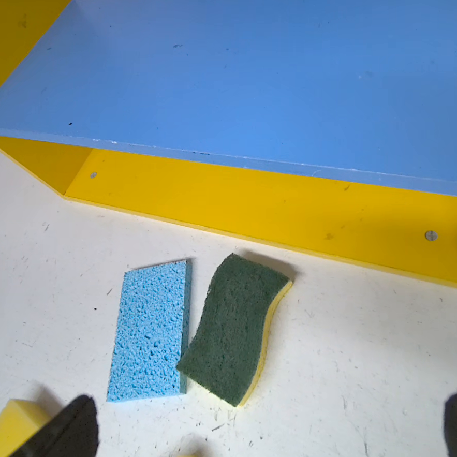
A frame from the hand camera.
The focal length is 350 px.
Could you tell me the width of the dark-green scouring sponge seen at (222, 363) (cm)?
6.6 centimeters
